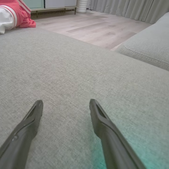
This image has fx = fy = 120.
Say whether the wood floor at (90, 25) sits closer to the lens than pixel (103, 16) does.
yes
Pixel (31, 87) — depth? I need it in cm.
roughly 12.5 centimetres
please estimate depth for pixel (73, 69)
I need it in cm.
roughly 16.8 centimetres
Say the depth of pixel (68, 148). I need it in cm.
roughly 8.2 centimetres
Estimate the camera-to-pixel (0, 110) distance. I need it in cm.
roughly 9.5 centimetres
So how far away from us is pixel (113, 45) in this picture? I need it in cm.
roughly 143.9 centimetres
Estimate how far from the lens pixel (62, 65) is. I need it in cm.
roughly 17.3 centimetres
